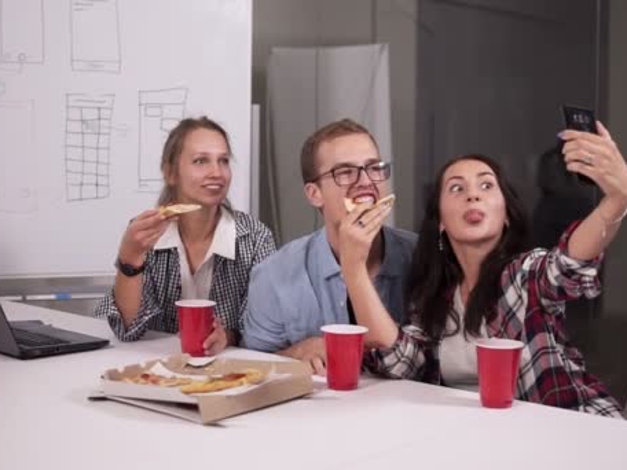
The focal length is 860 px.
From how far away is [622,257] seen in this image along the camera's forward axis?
3169 mm

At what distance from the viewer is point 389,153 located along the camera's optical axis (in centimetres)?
392

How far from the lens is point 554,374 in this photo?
186 centimetres

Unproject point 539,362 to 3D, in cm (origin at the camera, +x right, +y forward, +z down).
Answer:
(50, 187, 28)

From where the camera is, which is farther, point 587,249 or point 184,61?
point 184,61

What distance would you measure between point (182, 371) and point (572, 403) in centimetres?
84

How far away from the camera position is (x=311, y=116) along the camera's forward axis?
13.7 feet

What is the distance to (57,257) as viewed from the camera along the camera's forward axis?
3184 mm

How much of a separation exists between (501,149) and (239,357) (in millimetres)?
1939

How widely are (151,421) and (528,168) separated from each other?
2.40m

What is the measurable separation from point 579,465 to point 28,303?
7.94 ft

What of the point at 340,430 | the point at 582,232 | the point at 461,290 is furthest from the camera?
the point at 461,290

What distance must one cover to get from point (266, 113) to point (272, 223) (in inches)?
21.4

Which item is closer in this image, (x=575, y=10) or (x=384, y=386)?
(x=384, y=386)

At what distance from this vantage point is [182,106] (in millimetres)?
3297

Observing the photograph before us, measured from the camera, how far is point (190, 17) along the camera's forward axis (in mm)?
3300

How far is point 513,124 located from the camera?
3532mm

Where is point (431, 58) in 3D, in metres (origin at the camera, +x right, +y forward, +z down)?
(0.53, 3.83, -0.79)

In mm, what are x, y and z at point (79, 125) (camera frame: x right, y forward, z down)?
(-866, 3184, -404)

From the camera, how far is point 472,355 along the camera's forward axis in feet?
6.32

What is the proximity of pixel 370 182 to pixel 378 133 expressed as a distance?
1.86 meters

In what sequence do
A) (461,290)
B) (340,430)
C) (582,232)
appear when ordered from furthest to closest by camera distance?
(461,290)
(582,232)
(340,430)
